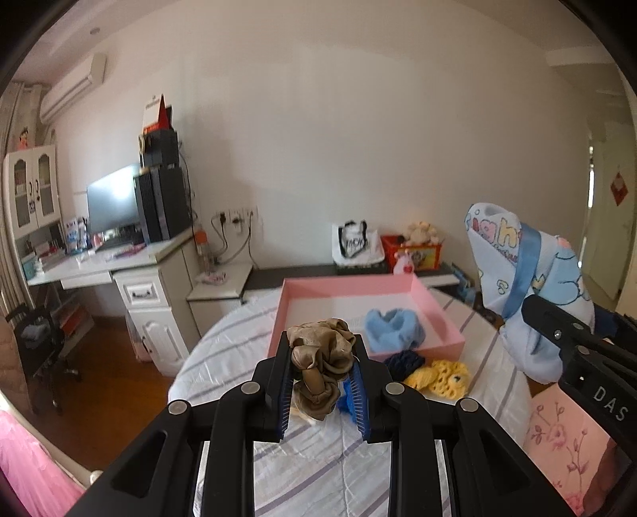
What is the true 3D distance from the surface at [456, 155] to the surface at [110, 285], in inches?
Roughly 118.1 in.
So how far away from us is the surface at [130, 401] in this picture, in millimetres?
Roughly 1084 mm.
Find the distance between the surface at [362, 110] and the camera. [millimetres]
Roughly 1333 mm.
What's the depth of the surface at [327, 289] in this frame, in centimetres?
Roughly 58.2 cm.
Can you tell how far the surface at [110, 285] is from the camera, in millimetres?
Roughly 1621 mm.
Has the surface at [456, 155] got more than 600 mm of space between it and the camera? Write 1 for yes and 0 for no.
1
